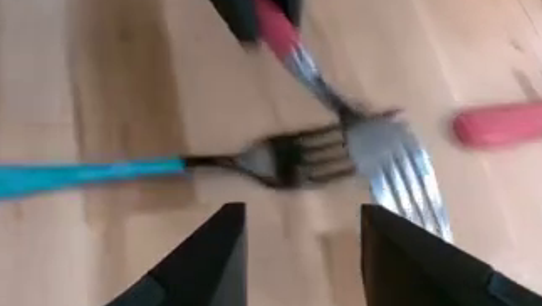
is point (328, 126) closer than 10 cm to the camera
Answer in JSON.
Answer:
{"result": false}
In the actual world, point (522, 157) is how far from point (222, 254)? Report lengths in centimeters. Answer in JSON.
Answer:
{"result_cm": 22.7}
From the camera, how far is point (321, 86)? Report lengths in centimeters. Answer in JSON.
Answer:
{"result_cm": 20.7}
